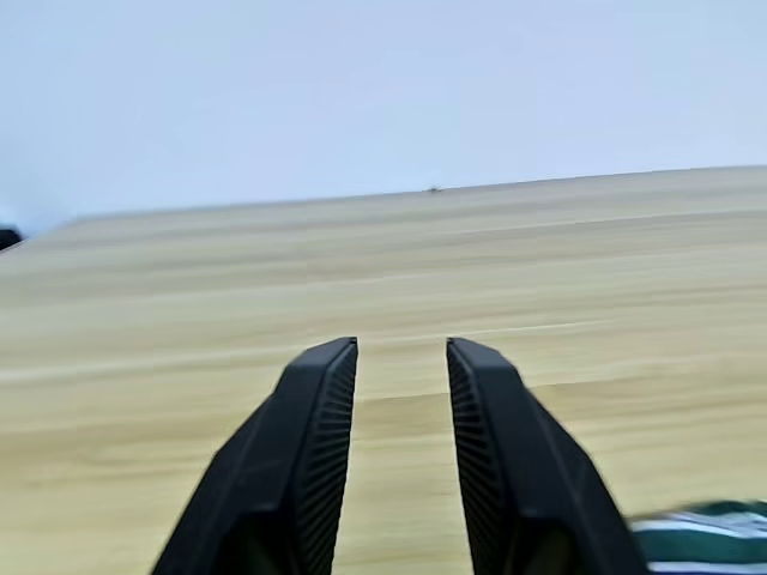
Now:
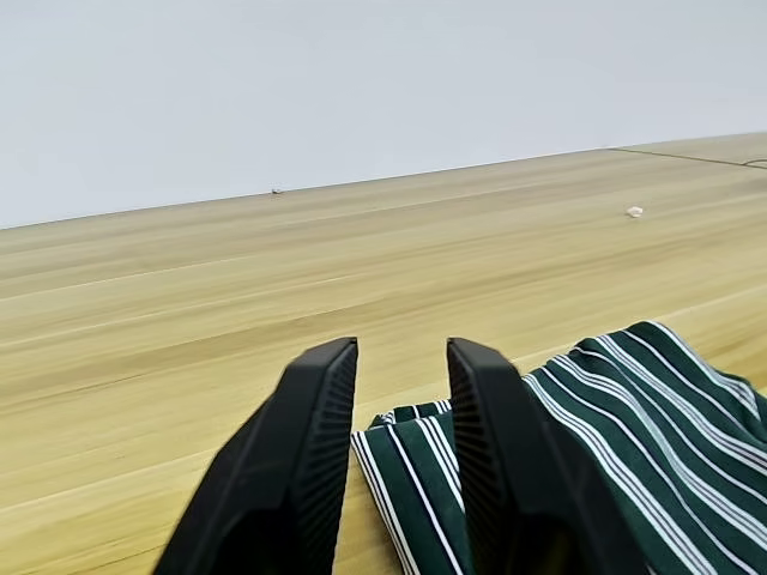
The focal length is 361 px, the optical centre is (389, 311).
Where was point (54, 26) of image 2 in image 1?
[257, 33]
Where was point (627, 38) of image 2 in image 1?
out of view
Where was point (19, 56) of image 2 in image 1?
[222, 63]
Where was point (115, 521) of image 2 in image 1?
out of view
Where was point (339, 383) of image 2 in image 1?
on the gripper
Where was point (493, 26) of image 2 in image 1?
[745, 27]
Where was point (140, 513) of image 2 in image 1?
out of view
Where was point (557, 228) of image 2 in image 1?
out of view
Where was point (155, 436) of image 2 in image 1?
out of view
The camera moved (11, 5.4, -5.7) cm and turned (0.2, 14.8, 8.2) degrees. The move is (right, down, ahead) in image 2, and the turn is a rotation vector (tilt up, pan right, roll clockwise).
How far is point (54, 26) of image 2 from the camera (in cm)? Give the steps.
In image 1: (257, 33)
Lens distortion: too large to triangulate
Depth ≈ 46.3 cm
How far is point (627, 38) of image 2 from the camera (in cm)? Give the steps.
In image 1: out of view, so can't triangulate
Depth ≈ 71.0 cm
